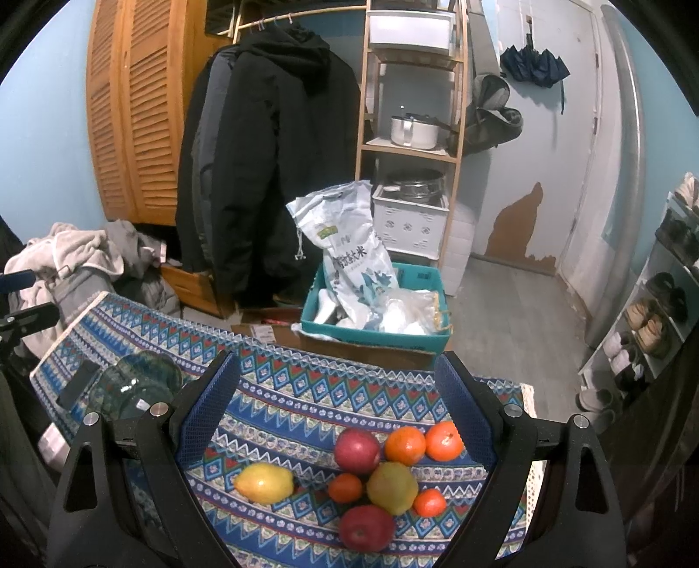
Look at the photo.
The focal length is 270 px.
(1) depth of the wooden shelf
I need it in cm. Reply in plain English.
Solution: It's 77.3 centimeters away.
(2) If I'm looking through this camera, how far away is the teal bin? I need it in cm. Reply in plain English.
Solution: Around 63.3 centimeters.
(3) Find a green-yellow mango and give the pixel.
Solution: [392, 487]
(4) Point to a yellow mango, then give the depth in cm.
Solution: [263, 483], 26.8 centimeters
